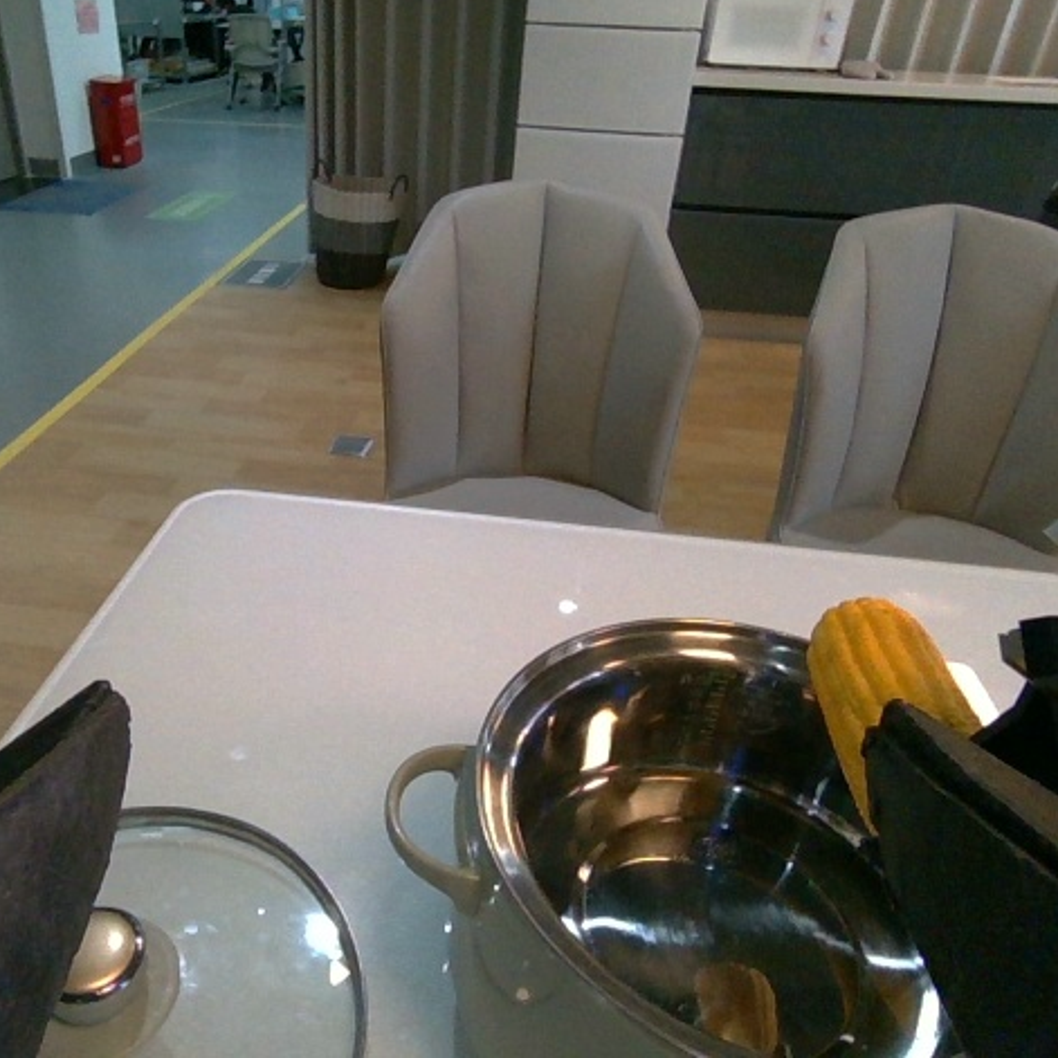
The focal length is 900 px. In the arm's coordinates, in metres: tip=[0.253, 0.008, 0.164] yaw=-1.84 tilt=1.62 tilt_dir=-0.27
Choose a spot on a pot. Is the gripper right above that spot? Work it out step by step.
Pot: pixel (481, 982)
Spot straight below the gripper: below the picture
Error right in the picture ≈ 0.029 m
Error up in the picture ≈ 0.166 m
Picture right, in the arm's axes = (cos(yaw), sin(yaw)) = (cos(-1.84), sin(-1.84)) = (-0.266, -0.964)
Picture up, in the arm's axes = (-sin(yaw), cos(yaw)) = (0.964, -0.266)
Move = error right × picture right + error up × picture up = 0.029 × (-0.266, -0.964) + 0.166 × (0.964, -0.266) = (0.152, -0.072) m
Goal = tip + move = (0.253, 0.008) + (0.152, -0.072) = (0.405, -0.064) m
Distance to move = √(0.152² + (-0.072)²) = 0.168 m
Lined up (within 0.02 m)? 0.168 ≥ 0.02, so no
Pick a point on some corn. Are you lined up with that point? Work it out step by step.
Corn: pixel (886, 666)
Spot straight below the gripper: below the picture
Error right in the picture ≈ 0.168 m
Error up in the picture ≈ 0.184 m
Picture right, in the arm's axes = (cos(yaw), sin(yaw)) = (cos(-1.84), sin(-1.84)) = (-0.266, -0.964)
Picture up, in the arm's axes = (-sin(yaw), cos(yaw)) = (0.964, -0.266)
Move = error right × picture right + error up × picture up = 0.168 × (-0.266, -0.964) + 0.184 × (0.964, -0.266) = (0.133, -0.211) m
Goal = tip + move = (0.253, 0.008) + (0.133, -0.211) = (0.386, -0.203) m
Distance to move = √(0.133² + (-0.211)²) = 0.249 m
Lined up (within 0.02 m)? 0.249 ≥ 0.02, so no
